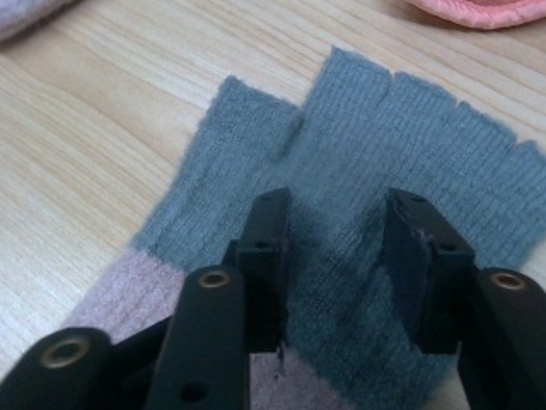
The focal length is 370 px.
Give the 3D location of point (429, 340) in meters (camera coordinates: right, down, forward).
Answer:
(0.030, 0.026, 0.069)

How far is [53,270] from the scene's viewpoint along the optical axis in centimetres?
12.0

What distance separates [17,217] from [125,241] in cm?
3.8

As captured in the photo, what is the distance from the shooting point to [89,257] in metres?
0.12

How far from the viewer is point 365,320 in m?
0.09

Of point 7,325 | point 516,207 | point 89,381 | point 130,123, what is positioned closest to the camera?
point 89,381

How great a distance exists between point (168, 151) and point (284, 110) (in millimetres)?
45

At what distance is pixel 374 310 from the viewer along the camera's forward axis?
8.8 cm

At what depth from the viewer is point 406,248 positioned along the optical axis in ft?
0.25

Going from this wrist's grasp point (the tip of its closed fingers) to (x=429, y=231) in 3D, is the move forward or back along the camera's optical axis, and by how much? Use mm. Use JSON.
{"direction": "back", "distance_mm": 39}

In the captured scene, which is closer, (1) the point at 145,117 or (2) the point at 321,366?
(2) the point at 321,366

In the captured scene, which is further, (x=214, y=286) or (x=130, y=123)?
(x=130, y=123)

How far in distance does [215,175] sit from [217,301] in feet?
0.18

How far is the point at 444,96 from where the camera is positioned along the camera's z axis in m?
0.11

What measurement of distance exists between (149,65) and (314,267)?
0.11 meters

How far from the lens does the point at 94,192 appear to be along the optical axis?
0.13 metres

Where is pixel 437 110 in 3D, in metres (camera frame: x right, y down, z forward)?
(0.051, -0.029, 0.111)

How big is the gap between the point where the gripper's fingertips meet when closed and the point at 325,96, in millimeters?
44

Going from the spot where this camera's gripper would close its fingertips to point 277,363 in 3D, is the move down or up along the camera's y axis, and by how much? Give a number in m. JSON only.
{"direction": "down", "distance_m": 0.029}

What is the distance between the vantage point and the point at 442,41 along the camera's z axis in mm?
147

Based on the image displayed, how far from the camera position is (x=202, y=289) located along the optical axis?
0.210 feet

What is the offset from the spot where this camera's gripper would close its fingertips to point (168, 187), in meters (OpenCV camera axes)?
(-0.053, -0.013, 0.018)

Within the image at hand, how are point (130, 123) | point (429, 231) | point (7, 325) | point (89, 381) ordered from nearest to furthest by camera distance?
point (89, 381) < point (429, 231) < point (7, 325) < point (130, 123)

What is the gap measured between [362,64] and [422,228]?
0.08 m

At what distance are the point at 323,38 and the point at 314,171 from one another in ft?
0.26

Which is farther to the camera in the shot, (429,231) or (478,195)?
(478,195)

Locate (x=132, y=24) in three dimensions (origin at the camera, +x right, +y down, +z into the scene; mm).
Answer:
(-60, -77, 163)
